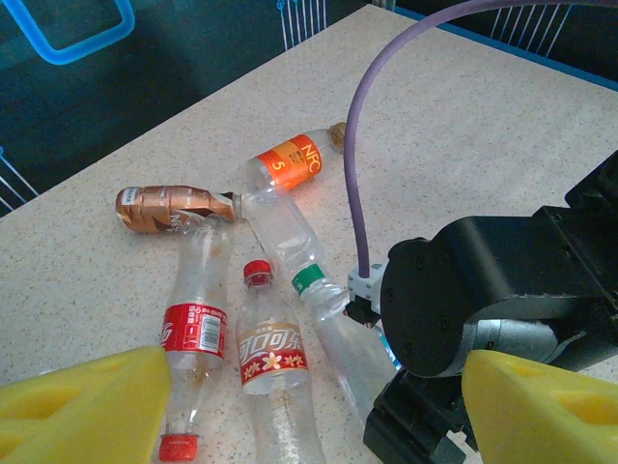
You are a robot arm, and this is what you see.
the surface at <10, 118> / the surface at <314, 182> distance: 39.4 centimetres
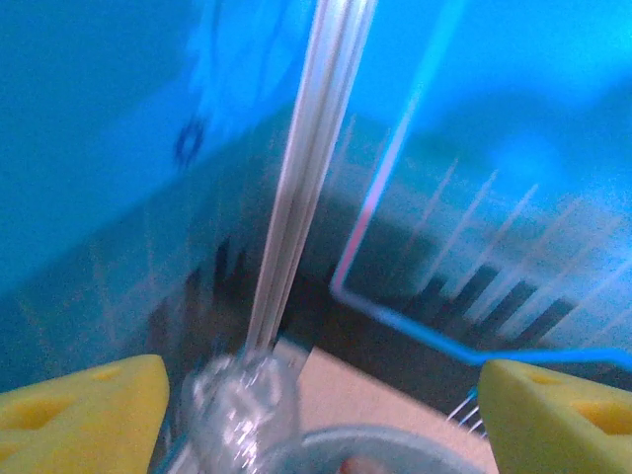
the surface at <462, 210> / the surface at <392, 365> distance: 29.0 centimetres
